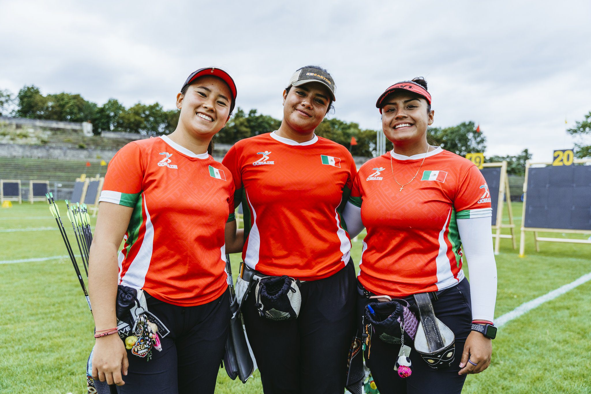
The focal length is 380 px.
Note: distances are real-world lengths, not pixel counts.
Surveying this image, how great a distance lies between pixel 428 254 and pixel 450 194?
0.31m

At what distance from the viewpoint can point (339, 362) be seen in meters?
2.13

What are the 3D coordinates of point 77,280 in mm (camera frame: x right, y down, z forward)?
(-3433, 1316, 6000)

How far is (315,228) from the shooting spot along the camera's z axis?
2.15m

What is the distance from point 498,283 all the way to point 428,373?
470 centimetres

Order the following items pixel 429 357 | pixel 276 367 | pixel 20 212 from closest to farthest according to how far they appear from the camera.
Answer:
pixel 429 357 → pixel 276 367 → pixel 20 212

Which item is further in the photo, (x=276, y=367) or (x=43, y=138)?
(x=43, y=138)

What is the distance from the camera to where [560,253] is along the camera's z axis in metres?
8.81

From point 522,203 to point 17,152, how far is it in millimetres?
47353

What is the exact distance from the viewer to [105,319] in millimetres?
1536

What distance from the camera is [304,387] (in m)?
2.11

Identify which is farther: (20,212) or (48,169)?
(48,169)

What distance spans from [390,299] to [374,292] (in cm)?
11

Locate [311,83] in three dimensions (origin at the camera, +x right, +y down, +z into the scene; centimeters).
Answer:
(9, -66, 221)

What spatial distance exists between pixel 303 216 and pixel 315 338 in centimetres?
68

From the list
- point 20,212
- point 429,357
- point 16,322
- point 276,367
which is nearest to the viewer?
point 429,357

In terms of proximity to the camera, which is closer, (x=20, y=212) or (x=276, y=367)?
(x=276, y=367)

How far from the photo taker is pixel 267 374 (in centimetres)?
214

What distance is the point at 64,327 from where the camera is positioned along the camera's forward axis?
4.07m

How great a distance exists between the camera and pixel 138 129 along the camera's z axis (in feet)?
202

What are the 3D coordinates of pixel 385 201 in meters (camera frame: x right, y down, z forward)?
(0.47, 0.02, 1.97)

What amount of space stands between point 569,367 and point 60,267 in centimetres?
742

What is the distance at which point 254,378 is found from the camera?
3.23 meters
